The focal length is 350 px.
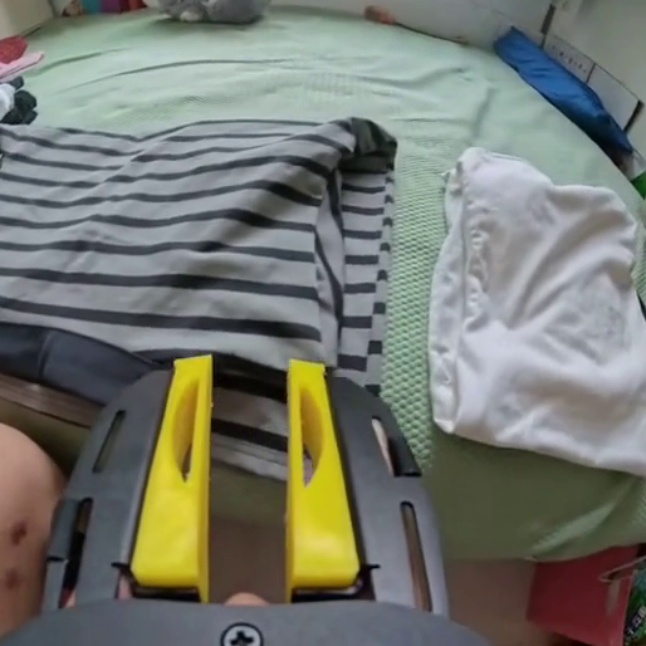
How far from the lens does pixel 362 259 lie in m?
0.315

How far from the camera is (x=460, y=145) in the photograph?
1.586 ft

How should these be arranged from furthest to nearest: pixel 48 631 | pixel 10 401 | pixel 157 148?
pixel 157 148 → pixel 10 401 → pixel 48 631

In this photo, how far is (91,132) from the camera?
383mm

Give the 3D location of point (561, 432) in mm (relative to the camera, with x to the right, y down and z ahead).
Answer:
(197, 79, 243)

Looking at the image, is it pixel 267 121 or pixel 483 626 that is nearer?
pixel 267 121

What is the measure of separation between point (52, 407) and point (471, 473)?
1.150ft

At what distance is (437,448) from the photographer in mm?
254

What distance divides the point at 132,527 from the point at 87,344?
0.236m

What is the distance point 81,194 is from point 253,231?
0.743 ft

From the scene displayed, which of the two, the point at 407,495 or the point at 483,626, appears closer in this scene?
the point at 407,495

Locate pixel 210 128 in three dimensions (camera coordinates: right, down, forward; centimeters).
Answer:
(-12.4, -23.8, 37.7)

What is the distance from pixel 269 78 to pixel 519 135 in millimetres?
474

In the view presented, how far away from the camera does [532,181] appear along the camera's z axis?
32.9 centimetres

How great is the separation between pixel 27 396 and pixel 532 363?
42.4 centimetres

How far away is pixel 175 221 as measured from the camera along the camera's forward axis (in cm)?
29.8

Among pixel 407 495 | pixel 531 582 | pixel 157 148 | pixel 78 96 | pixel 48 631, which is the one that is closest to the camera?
pixel 48 631

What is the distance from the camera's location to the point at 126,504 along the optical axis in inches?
2.31

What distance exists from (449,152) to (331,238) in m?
0.281

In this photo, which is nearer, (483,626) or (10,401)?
(10,401)

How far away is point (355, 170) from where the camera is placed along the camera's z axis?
386mm

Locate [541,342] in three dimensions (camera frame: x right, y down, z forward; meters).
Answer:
(0.190, 0.011, 0.277)

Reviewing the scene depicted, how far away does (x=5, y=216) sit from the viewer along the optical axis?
29.2cm
